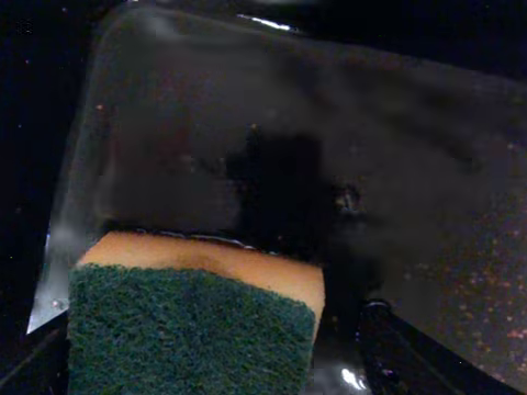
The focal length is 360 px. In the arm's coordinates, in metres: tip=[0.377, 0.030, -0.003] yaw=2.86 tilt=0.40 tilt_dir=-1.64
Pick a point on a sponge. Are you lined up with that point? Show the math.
Sponge: at (194, 330)
Where the gripper would land: (225, 324)
Gap right in the picture ≈ -0.004 m
Gap up in the picture ≈ 0.007 m
Picture right, in the arm's axes = (cos(yaw), sin(yaw)) = (cos(2.86), sin(2.86)) = (-0.961, 0.278)
Picture up, in the arm's axes = (-sin(yaw), cos(yaw)) = (-0.278, -0.961)
Move = gap right × picture right + gap up × picture up = -0.004 × (-0.961, 0.278) + 0.007 × (-0.278, -0.961) = (0.002, -0.008) m
Goal = tip + move = (0.377, 0.030) + (0.002, -0.008) = (0.379, 0.022) m
Distance to move = √(0.002² + (-0.008)²) = 0.008 m
Lined up (within 0.02 m)? 0.008 < 0.02, so yes
